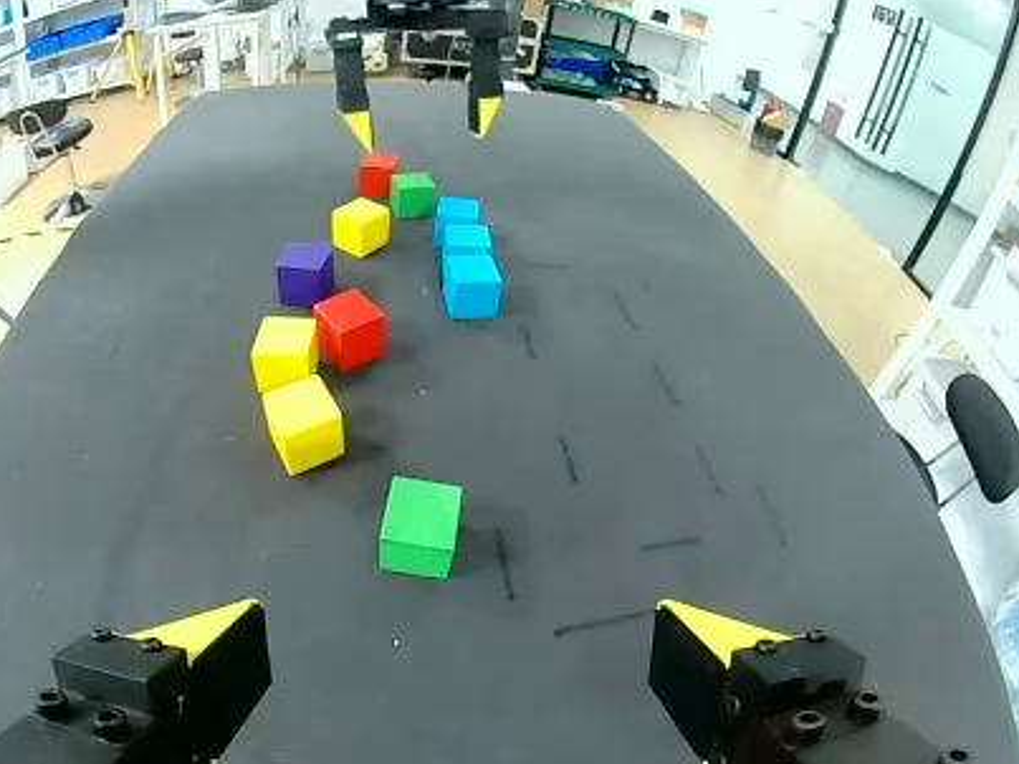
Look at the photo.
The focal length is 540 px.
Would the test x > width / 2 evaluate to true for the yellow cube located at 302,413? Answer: no
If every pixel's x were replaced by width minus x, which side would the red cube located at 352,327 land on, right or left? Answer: right
